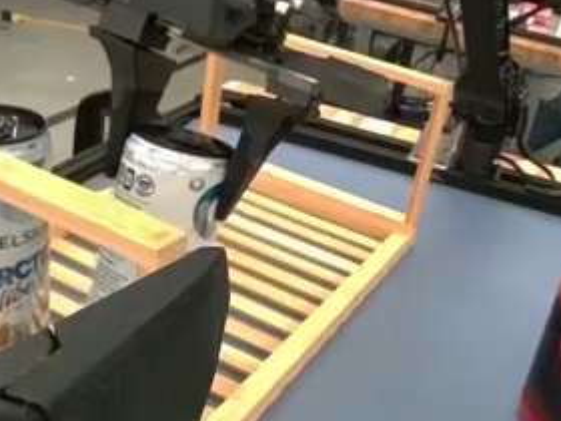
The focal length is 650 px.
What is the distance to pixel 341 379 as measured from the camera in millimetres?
462

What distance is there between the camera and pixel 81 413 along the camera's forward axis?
0.07 m

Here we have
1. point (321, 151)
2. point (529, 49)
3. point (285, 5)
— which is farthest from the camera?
point (529, 49)

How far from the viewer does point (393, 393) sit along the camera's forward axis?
45.5cm

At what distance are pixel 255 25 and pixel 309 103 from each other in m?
0.06

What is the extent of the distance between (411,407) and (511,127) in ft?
1.40

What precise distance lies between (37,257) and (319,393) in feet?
0.65

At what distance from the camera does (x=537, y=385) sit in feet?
1.39

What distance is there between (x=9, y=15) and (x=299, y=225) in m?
3.63

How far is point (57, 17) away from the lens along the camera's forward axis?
3.84 meters

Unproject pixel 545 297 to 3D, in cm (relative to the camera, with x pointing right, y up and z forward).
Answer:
(25.0, -8.3, 58.8)

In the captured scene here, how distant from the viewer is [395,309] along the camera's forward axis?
54.3cm

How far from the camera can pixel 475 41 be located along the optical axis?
640mm

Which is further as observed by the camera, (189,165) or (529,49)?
(529,49)

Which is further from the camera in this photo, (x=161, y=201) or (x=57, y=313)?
(x=57, y=313)

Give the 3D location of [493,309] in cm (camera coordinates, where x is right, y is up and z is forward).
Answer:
(18.9, -8.8, 56.1)

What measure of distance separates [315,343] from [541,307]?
23.7 centimetres

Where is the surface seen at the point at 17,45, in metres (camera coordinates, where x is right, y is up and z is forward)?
(-1.311, 0.841, 3.432)

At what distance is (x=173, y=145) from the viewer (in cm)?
34.0

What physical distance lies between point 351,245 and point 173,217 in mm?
301

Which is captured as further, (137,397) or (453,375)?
(453,375)

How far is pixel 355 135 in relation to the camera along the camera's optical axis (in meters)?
0.83

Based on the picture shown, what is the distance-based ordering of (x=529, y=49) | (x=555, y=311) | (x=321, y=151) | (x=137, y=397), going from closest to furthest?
(x=137, y=397), (x=555, y=311), (x=321, y=151), (x=529, y=49)
